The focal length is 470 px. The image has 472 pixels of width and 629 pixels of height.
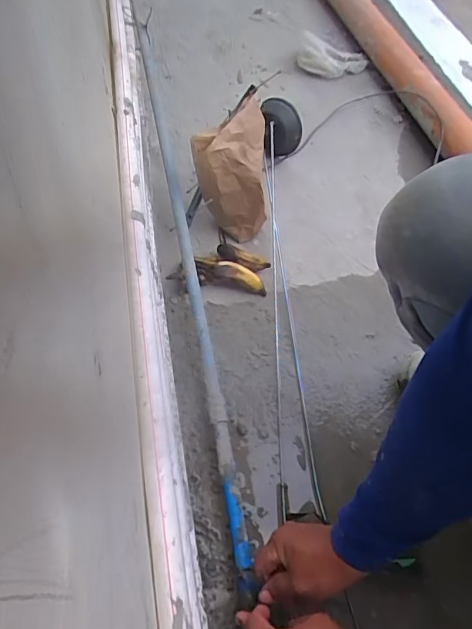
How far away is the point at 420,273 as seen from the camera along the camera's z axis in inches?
16.61

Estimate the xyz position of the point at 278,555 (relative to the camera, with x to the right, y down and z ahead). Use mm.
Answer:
(48, 269, 526)

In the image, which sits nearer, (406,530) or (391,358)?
(406,530)

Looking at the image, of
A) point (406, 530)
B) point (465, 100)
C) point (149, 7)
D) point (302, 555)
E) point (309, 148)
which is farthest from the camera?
point (465, 100)

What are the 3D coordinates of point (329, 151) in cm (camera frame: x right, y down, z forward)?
(21.4, -37.4, 108.0)

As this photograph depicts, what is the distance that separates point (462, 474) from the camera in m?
0.386

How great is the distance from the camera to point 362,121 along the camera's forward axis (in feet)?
3.769

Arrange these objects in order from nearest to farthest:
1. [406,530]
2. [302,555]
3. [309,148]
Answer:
[406,530] → [302,555] → [309,148]

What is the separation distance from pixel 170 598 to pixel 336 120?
1081 millimetres

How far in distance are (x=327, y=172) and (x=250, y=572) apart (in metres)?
0.791

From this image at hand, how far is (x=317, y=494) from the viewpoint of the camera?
2.162 ft

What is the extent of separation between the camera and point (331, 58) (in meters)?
1.307

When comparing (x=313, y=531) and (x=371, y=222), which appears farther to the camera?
(x=371, y=222)

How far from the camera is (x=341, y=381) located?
0.756 meters

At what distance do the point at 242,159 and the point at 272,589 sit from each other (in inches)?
23.99

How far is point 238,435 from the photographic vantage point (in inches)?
27.76

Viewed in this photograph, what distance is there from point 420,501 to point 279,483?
289mm

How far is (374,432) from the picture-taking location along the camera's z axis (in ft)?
2.337

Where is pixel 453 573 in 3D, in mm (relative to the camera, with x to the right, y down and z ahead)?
(284, 338, 614)

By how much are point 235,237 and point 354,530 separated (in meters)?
0.579

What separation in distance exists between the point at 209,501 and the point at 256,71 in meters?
1.092

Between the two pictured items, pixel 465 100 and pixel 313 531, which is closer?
pixel 313 531

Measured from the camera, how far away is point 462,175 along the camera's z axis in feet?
1.357
